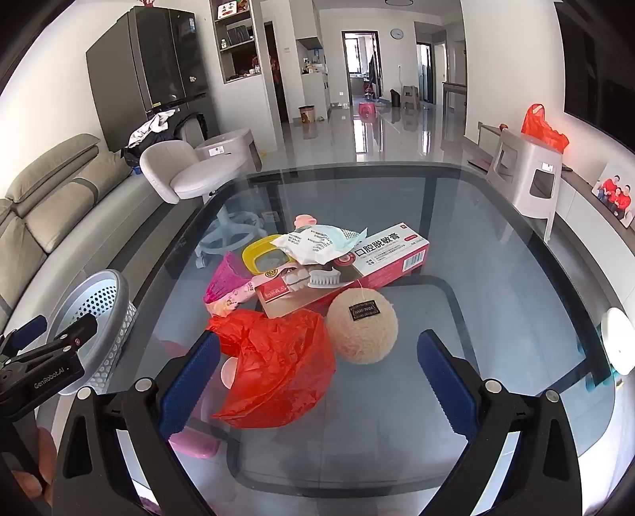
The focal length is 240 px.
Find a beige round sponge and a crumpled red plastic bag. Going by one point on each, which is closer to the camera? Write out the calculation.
Beige round sponge: pixel (361, 326), depth ≈ 20.2 cm
Crumpled red plastic bag: pixel (273, 369), depth ≈ 14.6 cm
Depths: 14.6 < 20.2
Answer: crumpled red plastic bag
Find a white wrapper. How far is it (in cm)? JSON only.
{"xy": [318, 244], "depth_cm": 25.6}
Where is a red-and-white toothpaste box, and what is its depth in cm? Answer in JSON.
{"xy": [391, 254], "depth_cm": 26.7}
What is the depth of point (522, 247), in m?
0.324
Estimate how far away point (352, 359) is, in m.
0.204
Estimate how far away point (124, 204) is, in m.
0.655
